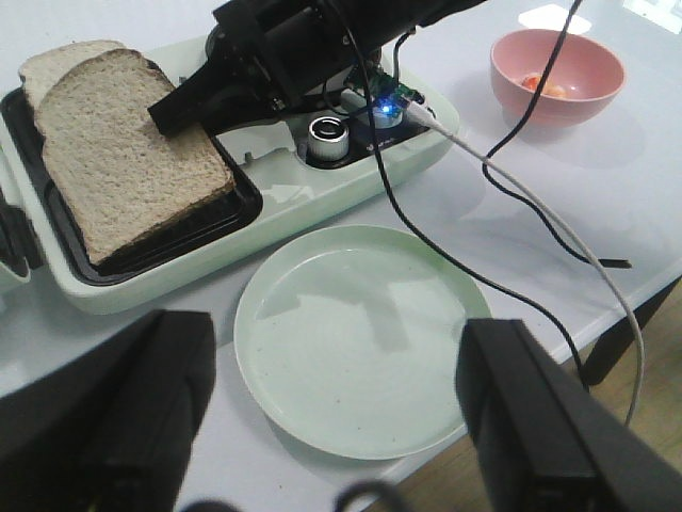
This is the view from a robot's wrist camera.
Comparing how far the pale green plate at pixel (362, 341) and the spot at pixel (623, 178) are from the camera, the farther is the spot at pixel (623, 178).
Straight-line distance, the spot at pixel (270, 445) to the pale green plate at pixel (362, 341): 0.095 metres.
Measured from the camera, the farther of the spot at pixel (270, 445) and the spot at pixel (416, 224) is the spot at pixel (416, 224).
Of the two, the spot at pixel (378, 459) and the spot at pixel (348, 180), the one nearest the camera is the spot at pixel (378, 459).
